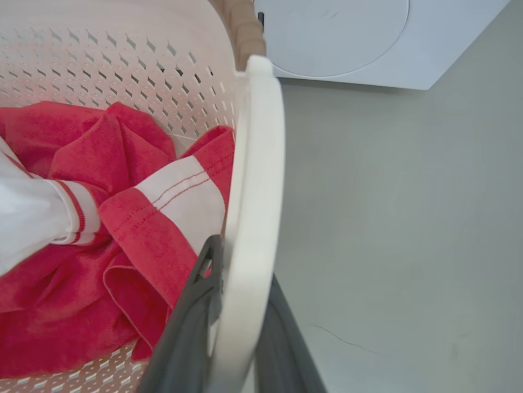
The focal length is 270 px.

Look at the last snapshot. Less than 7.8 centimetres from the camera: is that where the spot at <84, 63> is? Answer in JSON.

{"value": false}

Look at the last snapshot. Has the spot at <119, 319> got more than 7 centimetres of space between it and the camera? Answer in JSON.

{"value": true}

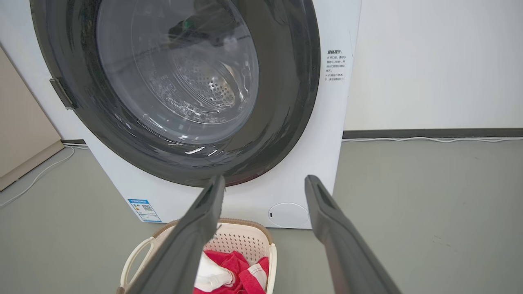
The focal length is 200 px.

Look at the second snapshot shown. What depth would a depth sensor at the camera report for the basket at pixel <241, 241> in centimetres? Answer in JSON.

{"value_cm": 54.7}

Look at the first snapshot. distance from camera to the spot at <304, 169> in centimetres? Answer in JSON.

{"value_cm": 25.3}

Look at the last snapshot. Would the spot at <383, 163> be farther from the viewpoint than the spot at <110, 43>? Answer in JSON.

{"value": true}

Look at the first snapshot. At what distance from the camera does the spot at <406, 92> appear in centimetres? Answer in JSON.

{"value_cm": 27.7}

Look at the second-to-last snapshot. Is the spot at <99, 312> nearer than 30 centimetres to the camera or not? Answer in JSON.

{"value": true}

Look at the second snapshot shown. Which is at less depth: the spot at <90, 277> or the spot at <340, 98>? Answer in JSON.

{"value": "spot at <340, 98>"}

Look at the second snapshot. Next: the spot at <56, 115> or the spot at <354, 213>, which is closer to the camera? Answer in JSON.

{"value": "spot at <354, 213>"}

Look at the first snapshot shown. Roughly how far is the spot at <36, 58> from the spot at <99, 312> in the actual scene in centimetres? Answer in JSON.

{"value_cm": 17.4}

